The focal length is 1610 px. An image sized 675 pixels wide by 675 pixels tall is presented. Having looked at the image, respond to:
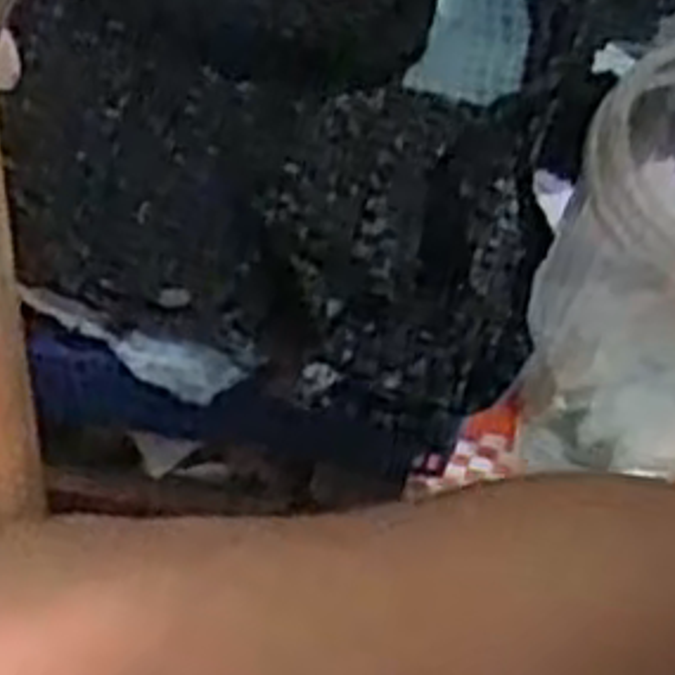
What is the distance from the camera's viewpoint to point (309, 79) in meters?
0.853

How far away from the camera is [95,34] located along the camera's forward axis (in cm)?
86.3

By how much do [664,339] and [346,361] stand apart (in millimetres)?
211

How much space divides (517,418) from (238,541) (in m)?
0.536

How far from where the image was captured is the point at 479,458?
867mm

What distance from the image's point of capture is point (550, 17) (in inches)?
32.24

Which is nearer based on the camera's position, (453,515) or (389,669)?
(389,669)

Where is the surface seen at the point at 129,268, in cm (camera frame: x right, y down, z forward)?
(-9.6, -3.2, 73.9)

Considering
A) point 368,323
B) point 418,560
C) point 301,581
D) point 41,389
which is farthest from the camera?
point 41,389

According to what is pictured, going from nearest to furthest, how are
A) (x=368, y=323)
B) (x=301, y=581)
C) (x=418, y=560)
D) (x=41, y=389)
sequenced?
(x=301, y=581) → (x=418, y=560) → (x=368, y=323) → (x=41, y=389)

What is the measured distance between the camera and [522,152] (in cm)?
77.2

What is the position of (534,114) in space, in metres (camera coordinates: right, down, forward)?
(0.093, -0.106, 0.769)

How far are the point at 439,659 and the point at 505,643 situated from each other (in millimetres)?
22

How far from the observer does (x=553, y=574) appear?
0.404 meters

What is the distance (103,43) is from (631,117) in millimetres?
283

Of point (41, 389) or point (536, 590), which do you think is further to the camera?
point (41, 389)

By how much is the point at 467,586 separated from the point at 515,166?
1.310 feet

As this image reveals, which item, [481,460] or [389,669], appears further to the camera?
[481,460]

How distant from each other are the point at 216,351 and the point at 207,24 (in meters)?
0.238

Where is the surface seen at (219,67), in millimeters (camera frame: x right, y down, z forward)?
(-63, -144, 853)

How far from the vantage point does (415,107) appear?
782 mm

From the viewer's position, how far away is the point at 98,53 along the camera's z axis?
85.8cm

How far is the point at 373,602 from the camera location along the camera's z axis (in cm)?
35.7
